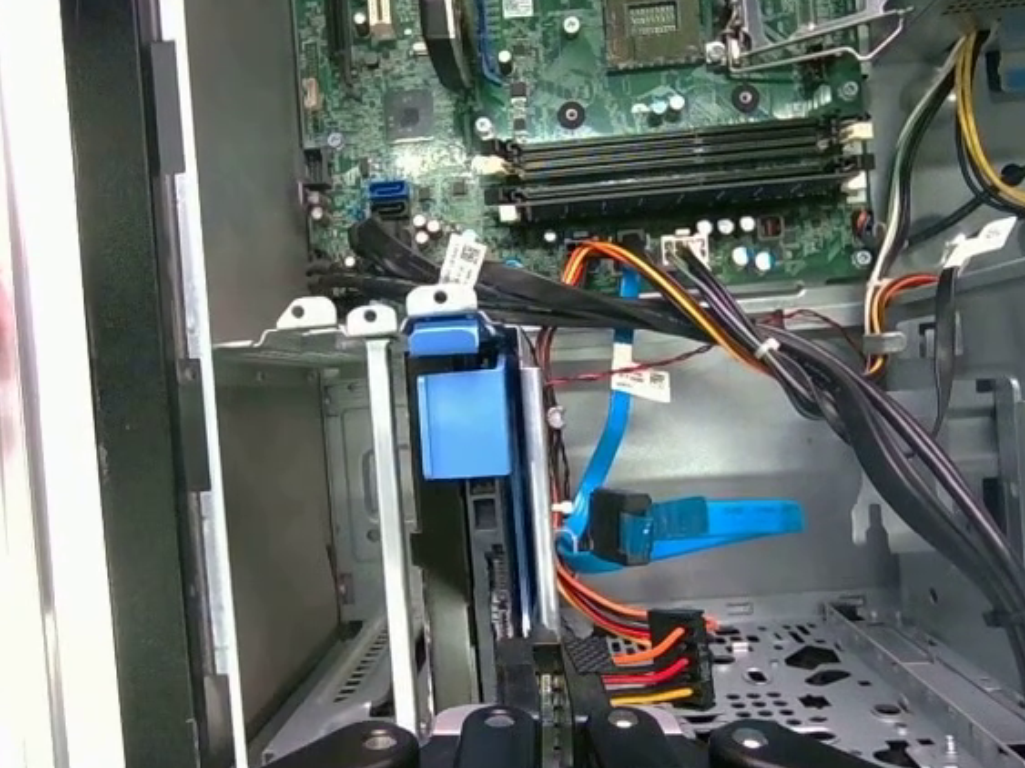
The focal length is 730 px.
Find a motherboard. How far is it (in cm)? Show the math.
Position in the image: (536, 101)
Edges: (303, 117), (863, 117)
Apparent span = 863 - 303 = 560 px
Real span ~ 24.0 cm
Depth = focal length * real span / apparent span = 730 * 24.0 / 560 = 31.3 cm
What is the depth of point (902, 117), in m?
0.312
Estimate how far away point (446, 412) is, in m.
0.178
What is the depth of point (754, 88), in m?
0.308
